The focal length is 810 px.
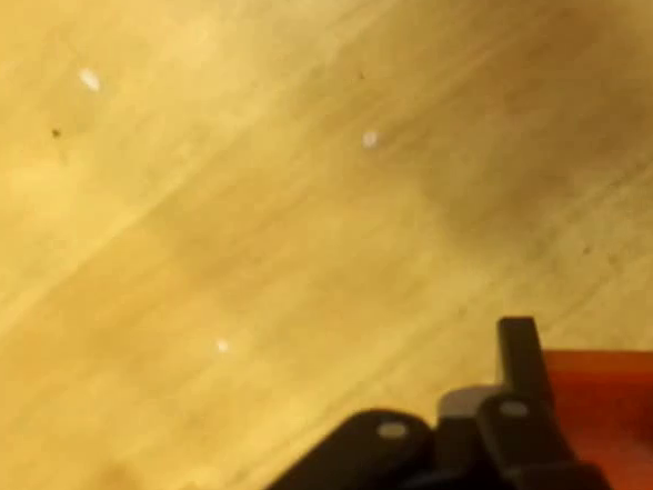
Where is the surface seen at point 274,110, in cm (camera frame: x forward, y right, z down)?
(24.7, -1.4, -3.9)

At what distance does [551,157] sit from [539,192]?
1.1 centimetres

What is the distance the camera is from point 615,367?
149 mm

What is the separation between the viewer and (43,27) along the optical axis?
0.252 m

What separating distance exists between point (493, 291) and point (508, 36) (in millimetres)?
77

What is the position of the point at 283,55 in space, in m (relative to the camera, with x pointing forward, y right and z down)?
(0.242, -0.011, -0.054)

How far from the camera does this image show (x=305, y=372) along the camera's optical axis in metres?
0.271

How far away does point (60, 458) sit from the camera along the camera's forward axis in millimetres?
296

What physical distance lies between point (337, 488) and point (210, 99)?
16.7 centimetres

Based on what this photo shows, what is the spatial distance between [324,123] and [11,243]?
0.348 ft

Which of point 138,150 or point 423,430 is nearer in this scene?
point 423,430

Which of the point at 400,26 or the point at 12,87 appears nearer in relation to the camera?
the point at 400,26

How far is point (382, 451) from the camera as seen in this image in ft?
0.364

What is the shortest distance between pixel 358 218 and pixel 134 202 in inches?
2.67

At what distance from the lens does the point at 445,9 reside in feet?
0.755

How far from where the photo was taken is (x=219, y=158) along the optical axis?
0.836ft

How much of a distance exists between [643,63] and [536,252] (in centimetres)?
6.3

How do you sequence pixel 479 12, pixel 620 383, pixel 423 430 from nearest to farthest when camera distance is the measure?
pixel 423 430 → pixel 620 383 → pixel 479 12

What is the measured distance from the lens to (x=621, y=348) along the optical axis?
0.250 meters

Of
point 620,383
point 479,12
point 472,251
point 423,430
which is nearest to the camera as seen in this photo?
point 423,430

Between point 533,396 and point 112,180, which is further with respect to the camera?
point 112,180

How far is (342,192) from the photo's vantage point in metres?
0.251

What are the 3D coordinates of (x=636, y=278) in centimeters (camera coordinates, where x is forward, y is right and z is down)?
(24.2, 9.6, 1.0)
